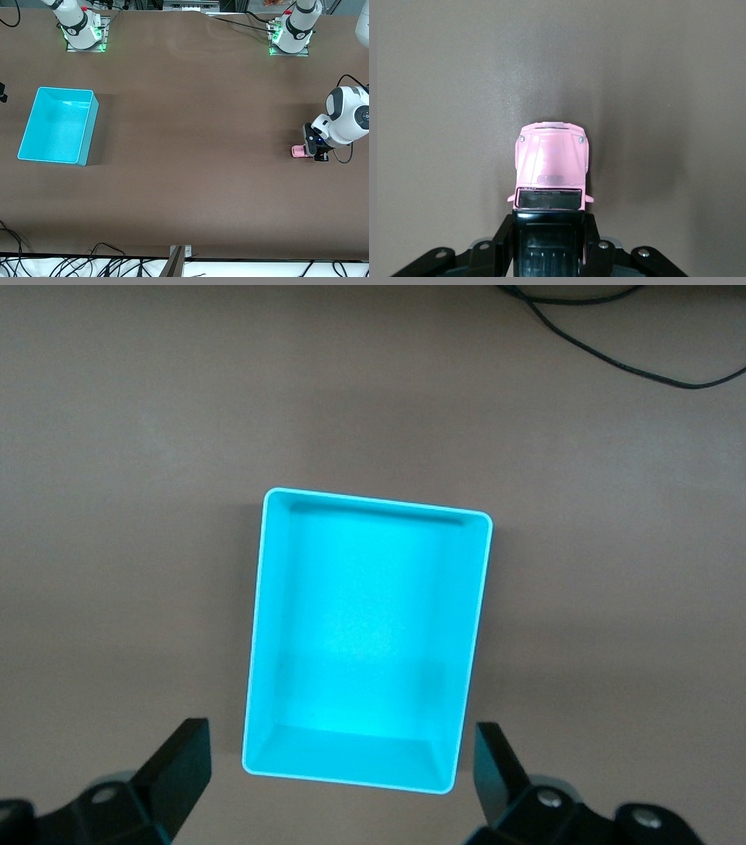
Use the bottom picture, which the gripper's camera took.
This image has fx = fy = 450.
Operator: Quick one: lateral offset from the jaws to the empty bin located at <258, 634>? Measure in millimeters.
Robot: Left by 115 millimeters.
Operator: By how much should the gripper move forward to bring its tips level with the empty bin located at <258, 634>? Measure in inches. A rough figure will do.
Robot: 13 inches.
